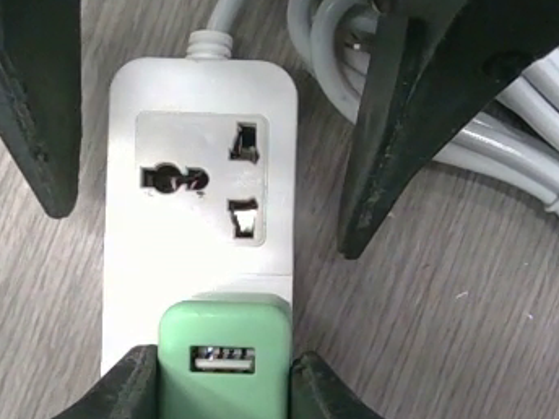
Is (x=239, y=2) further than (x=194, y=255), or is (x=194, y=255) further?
(x=239, y=2)

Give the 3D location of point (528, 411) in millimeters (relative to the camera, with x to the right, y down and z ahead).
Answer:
(75, 61, 211)

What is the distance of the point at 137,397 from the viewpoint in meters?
0.111

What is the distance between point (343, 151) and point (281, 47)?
3.6cm

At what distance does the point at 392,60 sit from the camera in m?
0.143

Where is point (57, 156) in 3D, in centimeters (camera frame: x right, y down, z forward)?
(-5.3, -1.2, 16.7)

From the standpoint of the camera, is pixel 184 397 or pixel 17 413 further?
pixel 17 413

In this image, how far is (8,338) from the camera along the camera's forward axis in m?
0.202

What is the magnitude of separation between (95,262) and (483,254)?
0.380 ft

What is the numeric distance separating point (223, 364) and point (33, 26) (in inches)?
3.09

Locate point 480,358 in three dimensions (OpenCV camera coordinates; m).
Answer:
(0.060, 0.045, 0.211)

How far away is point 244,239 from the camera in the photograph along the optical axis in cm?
17.9

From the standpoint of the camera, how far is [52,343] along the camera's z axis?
0.203m

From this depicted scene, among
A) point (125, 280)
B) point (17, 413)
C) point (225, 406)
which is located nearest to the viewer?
point (225, 406)

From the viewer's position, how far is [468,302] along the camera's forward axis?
212 mm

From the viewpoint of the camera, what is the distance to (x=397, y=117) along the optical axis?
0.138m

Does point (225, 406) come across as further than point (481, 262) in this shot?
No

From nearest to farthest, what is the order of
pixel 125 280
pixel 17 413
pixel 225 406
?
pixel 225 406
pixel 125 280
pixel 17 413

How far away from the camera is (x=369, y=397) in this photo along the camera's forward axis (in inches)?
8.20

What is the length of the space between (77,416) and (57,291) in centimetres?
11.2

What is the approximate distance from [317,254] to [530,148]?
0.065 m

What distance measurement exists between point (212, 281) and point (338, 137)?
6.4 cm

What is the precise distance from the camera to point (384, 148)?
145 mm
